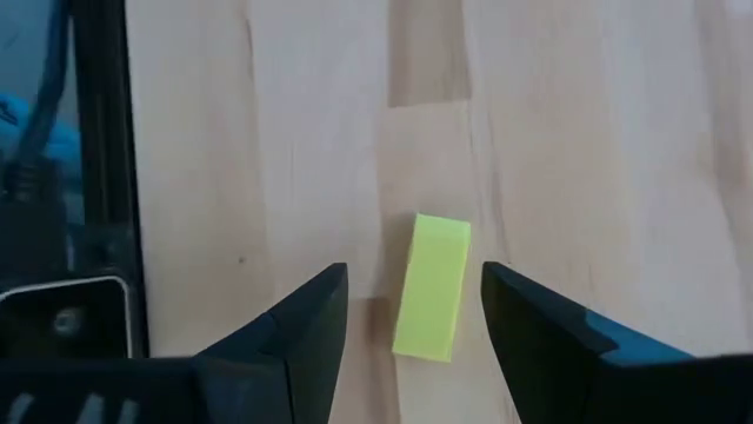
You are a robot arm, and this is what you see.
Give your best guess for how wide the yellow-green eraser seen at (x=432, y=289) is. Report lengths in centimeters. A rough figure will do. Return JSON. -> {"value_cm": 2}
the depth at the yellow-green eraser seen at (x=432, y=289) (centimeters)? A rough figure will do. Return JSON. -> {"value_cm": 14}
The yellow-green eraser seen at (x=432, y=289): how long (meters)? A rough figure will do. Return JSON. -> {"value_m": 0.05}
